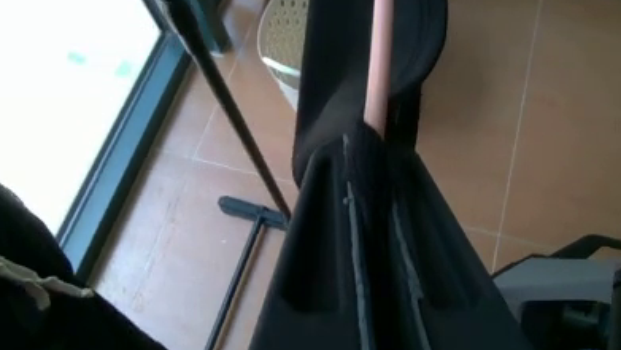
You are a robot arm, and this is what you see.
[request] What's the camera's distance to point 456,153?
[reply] Around 1.31 m
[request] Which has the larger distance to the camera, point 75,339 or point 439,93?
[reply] Point 439,93
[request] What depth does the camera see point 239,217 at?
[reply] Around 1.33 m
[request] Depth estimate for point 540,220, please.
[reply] Around 1.21 m
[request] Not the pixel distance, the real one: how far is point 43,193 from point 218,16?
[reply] Around 0.66 m
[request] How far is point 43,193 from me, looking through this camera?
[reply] Around 1.28 m
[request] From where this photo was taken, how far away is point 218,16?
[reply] Around 1.47 m
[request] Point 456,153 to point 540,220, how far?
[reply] Around 0.26 m
